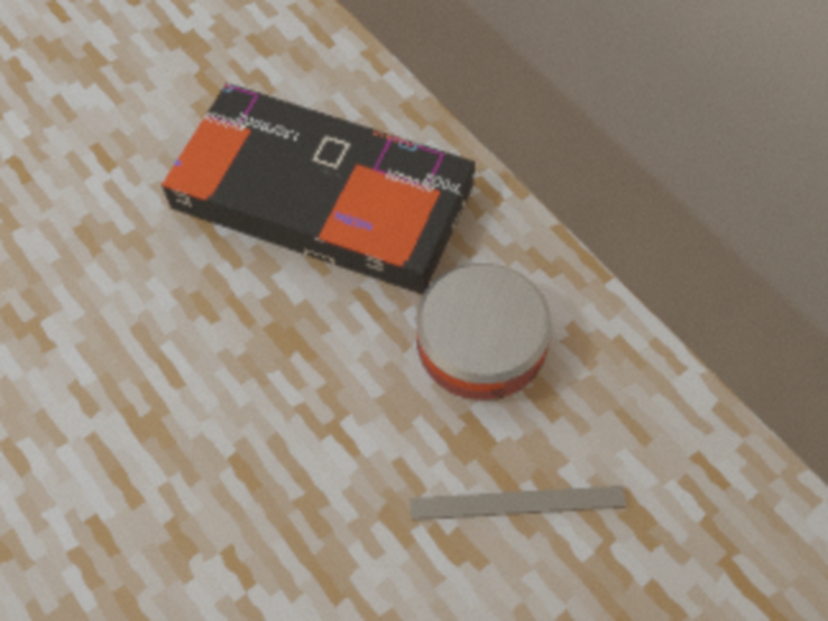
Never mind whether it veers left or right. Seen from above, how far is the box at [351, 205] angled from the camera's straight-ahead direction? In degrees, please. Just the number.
67

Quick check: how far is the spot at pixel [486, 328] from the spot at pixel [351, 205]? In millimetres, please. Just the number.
129

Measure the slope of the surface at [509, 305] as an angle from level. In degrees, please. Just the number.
0

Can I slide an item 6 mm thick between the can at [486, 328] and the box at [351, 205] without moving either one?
Yep.

